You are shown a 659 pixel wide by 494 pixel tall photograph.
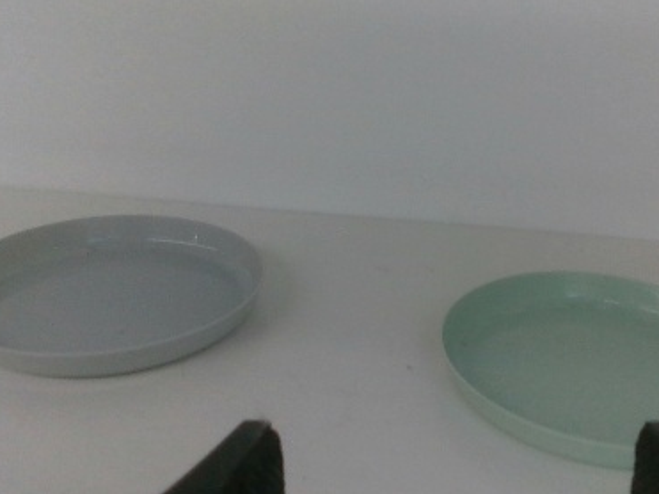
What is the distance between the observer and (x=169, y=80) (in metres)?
0.641

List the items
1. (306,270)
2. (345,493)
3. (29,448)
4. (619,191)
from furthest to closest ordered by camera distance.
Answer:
(619,191) → (306,270) → (29,448) → (345,493)

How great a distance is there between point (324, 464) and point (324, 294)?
0.173 metres

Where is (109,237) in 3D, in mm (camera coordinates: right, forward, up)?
(-156, 594, 7)

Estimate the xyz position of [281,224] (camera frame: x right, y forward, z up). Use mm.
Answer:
(-37, 636, 17)

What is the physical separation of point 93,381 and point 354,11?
32.1cm

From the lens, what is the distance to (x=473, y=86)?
0.599 m

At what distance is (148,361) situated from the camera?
1.475 ft

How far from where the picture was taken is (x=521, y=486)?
1.185 ft

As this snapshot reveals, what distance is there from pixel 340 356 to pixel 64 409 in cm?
14.6

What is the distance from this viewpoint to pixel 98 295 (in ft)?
1.725

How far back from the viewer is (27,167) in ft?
2.283

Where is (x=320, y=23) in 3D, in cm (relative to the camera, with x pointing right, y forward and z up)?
(-0.6, 60.1, 16.5)

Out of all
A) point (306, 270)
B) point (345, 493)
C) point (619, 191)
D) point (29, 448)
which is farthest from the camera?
point (619, 191)

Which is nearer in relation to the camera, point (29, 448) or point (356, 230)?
point (29, 448)

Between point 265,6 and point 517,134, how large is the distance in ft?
0.691

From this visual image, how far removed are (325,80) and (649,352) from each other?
0.311 metres

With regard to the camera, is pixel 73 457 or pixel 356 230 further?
pixel 356 230

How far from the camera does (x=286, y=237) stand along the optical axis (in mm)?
614

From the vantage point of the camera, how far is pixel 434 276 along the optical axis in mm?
558

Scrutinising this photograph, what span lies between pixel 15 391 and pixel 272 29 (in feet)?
1.045

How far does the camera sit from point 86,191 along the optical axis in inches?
27.35

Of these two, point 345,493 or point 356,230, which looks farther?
point 356,230
